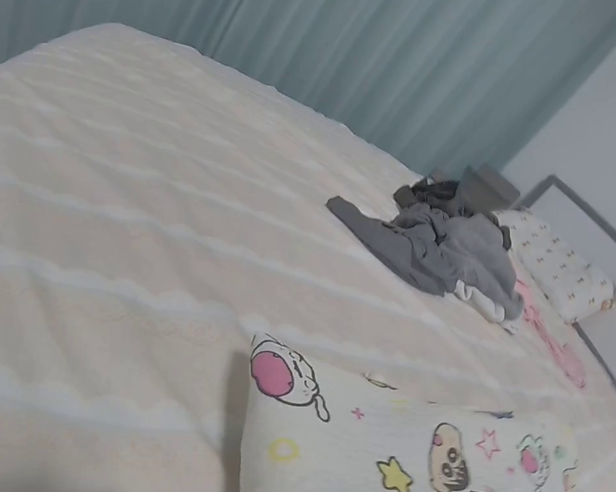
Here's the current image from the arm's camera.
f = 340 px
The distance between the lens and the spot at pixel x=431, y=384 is 28.1cm.
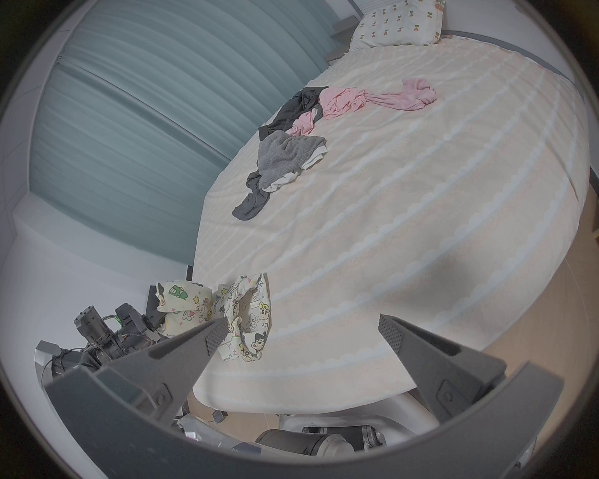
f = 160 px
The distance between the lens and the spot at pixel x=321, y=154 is 41.2cm.
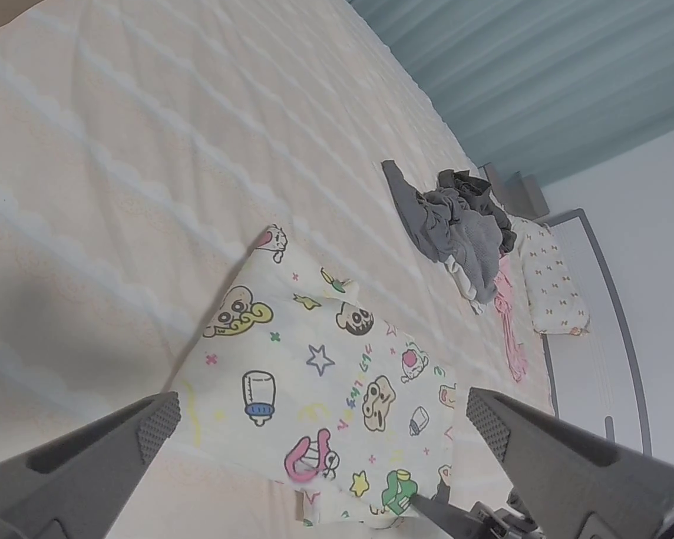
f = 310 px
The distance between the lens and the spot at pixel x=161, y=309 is 19.3cm.
